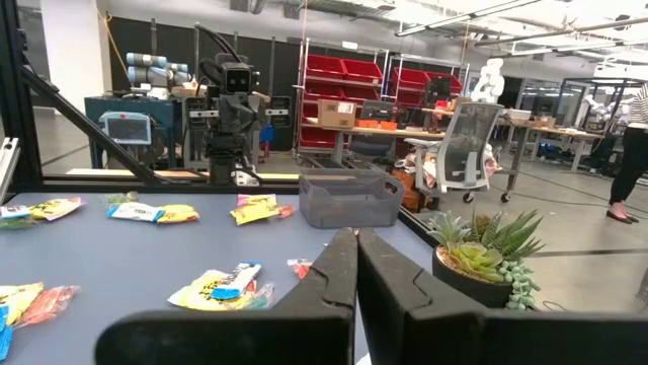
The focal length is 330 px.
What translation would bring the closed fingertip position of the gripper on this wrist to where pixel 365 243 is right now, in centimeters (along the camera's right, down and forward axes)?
(0.0, -0.2, -1.8)

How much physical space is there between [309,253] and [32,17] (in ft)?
16.360

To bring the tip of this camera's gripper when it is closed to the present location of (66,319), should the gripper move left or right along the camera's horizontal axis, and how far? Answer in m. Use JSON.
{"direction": "left", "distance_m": 0.268}

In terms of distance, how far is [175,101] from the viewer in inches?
94.68

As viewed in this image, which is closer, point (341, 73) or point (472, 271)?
point (472, 271)

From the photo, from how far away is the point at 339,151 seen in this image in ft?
10.866

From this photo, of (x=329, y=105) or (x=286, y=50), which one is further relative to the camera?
(x=286, y=50)

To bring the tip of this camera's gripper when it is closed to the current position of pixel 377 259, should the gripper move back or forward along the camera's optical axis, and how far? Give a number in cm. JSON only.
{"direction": "back", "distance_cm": 2.8}

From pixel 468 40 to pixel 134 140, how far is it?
4.817 meters

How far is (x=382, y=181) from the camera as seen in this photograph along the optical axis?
0.731 m

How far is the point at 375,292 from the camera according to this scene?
78mm

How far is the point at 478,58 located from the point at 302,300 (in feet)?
19.383

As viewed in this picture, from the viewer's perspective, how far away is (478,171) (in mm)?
2422

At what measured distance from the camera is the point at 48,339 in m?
0.298

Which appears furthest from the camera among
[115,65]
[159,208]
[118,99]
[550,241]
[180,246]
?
[115,65]

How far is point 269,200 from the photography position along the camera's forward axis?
2.244ft

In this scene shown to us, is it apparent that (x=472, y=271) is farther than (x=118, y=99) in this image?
No

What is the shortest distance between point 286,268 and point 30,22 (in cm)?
500.5

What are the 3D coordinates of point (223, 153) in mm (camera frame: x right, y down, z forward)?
(-221, -66, 706)

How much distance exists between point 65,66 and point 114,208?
4.352m

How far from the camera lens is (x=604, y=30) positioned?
15.732 ft

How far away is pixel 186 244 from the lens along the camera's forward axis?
0.494 m

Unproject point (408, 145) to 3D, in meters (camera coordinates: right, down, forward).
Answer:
(0.887, -0.418, 3.523)

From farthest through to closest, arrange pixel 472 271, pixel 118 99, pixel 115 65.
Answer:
pixel 115 65
pixel 118 99
pixel 472 271

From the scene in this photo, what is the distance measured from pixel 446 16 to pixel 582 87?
94.89 inches

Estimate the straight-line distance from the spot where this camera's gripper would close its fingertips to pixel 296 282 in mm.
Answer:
341

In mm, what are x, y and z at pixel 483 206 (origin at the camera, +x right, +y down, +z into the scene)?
(1663, 230, 3448)
